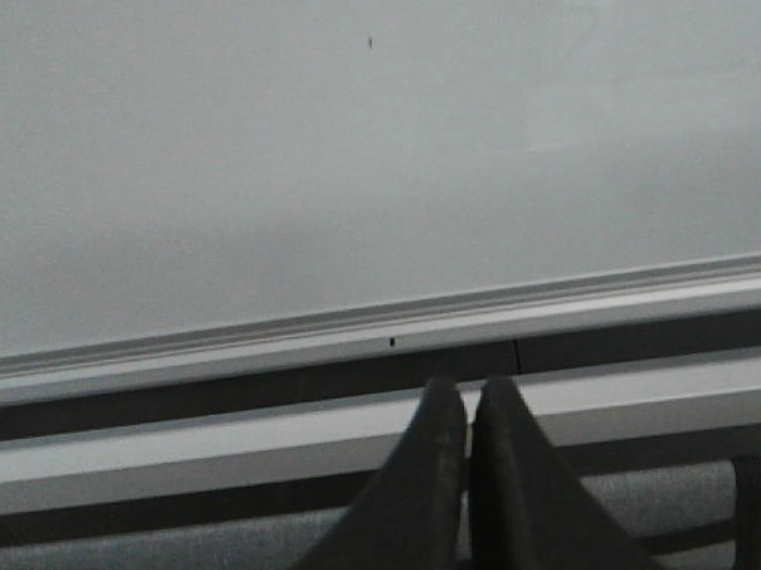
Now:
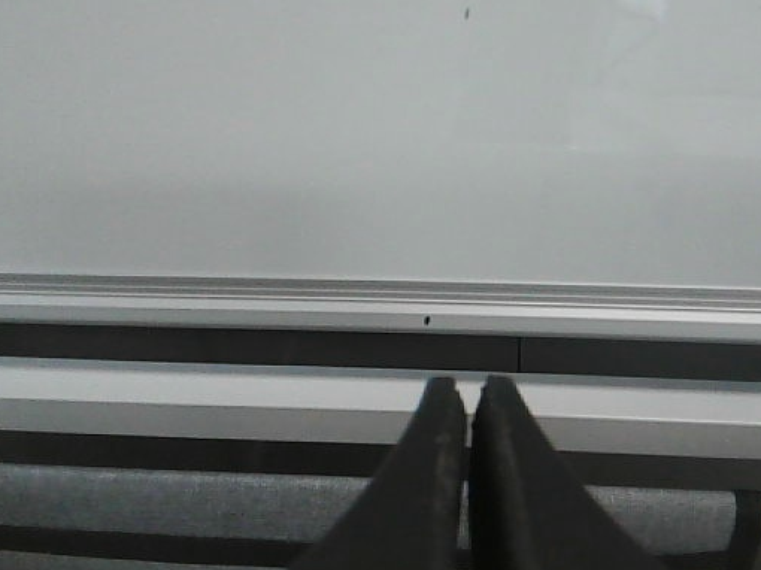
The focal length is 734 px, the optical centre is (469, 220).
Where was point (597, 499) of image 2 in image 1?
[594, 489]
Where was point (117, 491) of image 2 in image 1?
[121, 557]
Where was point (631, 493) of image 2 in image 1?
[630, 477]
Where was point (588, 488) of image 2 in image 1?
[586, 480]
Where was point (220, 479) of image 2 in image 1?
[221, 529]
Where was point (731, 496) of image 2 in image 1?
[729, 464]
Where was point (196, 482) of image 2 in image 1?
[198, 536]
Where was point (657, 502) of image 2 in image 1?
[656, 481]
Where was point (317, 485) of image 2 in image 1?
[318, 519]
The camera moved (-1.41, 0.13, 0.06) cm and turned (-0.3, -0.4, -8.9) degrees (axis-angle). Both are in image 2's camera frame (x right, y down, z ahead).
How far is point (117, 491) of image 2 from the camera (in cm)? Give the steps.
Match in image 1: (121, 557)
Lens distortion: small
With the camera's turn undone = (121, 557) rotated by (0.3, 0.4, 8.9) degrees = (81, 494)
Shift in x = 81 - 117 = -36 px
Pixels from centre = 81 - 469 = -388 px
Depth = (focal length × move right - pixels from centre × move ahead) / shift = (734 × (-1.41) - (-388) × 0.06) / (-36) = (-1034.94 - (-23.28)) / (-36) = -1011.66 / (-36) = 28.1 cm
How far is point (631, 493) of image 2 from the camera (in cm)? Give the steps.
Match in image 1: (630, 477)
Lens distortion: small
With the camera's turn undone = (630, 477) rotated by (0.3, 0.4, 8.9) degrees = (594, 495)
Shift in x = 594 - 631 = -37 px
Pixels from centre = 594 - 469 = 125 px
Depth = (focal length × move right - pixels from centre × move ahead) / shift = (734 × (-1.41) - 125 × 0.06) / (-37) = (-1034.94 - 7.5) / (-37) = -1042.44 / (-37) = 28.2 cm
